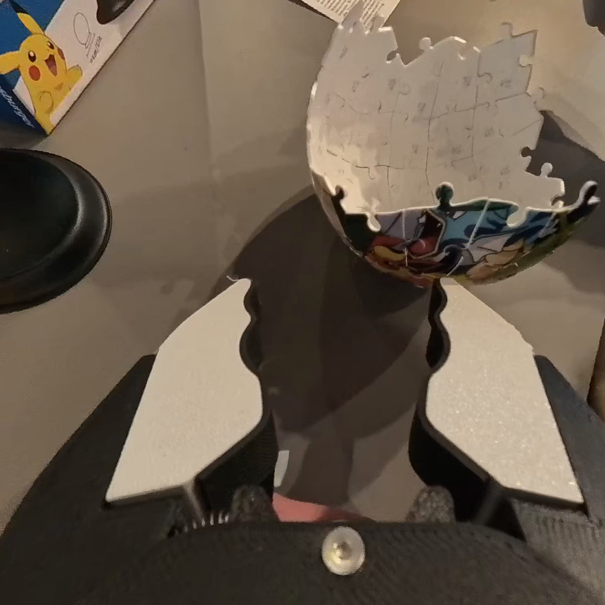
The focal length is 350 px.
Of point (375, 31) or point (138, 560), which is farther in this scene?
point (375, 31)

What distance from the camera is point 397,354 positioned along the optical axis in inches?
7.32

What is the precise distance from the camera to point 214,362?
90 mm

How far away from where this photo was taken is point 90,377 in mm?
176

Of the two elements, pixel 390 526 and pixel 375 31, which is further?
pixel 375 31

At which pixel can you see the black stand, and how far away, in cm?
[5,225], 18.4 cm

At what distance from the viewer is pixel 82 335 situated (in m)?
0.182

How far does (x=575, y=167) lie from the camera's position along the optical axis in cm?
23.6

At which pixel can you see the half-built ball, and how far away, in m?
(424, 144), 0.182 m

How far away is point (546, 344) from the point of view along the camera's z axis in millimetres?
191

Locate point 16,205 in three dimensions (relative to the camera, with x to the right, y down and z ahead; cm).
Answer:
(-13.3, -4.6, 18.8)

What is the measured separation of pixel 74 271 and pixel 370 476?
176 millimetres

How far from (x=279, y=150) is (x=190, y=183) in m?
0.058

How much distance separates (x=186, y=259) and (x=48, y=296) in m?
0.064

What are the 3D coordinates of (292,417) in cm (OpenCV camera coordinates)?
(-0.3, 5.7, 17.3)

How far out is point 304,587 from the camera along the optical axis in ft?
0.148

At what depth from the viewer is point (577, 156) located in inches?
9.43

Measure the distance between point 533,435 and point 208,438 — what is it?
6.4 cm
